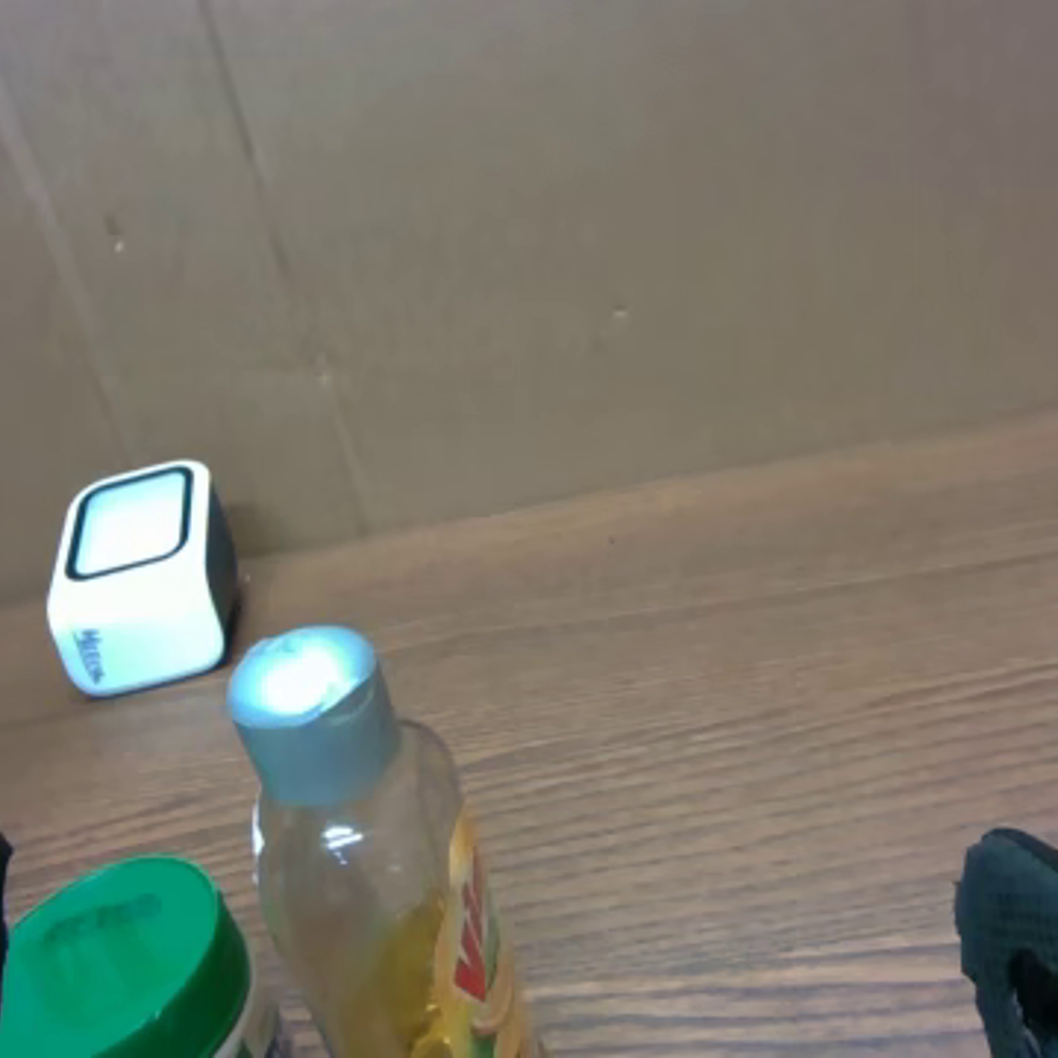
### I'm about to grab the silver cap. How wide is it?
29 millimetres

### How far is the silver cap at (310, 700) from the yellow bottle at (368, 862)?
37 millimetres

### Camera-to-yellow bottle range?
193 millimetres

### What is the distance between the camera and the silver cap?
183 millimetres

